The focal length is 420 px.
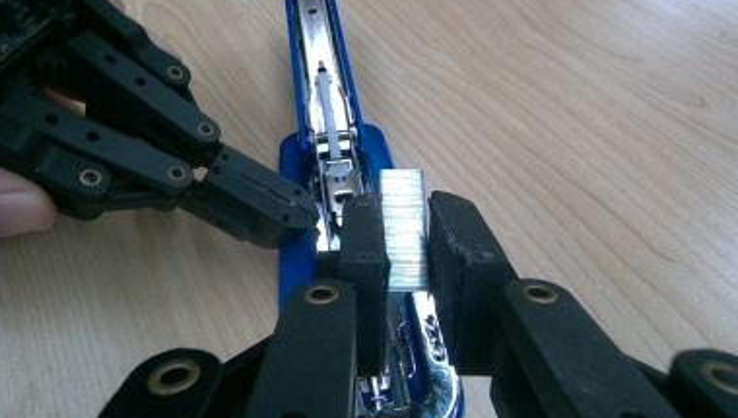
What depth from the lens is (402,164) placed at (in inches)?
7.83

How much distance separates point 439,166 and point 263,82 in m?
0.108

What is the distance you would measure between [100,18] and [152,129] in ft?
0.117

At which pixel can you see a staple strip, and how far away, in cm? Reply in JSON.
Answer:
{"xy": [402, 226], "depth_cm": 9.6}

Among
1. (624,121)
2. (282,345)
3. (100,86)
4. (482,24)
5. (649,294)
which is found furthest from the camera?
(482,24)

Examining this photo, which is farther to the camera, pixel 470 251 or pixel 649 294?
pixel 649 294

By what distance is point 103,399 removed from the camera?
0.472 ft

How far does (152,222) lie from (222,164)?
0.222 ft

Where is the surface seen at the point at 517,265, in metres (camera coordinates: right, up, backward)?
(0.060, -0.023, -0.170)

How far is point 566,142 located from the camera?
20.6cm

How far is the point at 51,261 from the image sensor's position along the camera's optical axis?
0.173 metres

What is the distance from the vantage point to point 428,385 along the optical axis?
12.9cm

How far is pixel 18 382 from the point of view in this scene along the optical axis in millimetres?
147

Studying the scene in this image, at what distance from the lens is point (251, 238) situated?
150 mm

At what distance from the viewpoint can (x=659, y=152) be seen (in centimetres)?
20.2

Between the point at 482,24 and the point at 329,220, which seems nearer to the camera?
the point at 329,220

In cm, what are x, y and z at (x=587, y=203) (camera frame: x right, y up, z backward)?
(9.7, 0.3, -18.7)

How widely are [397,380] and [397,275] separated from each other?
0.052 meters
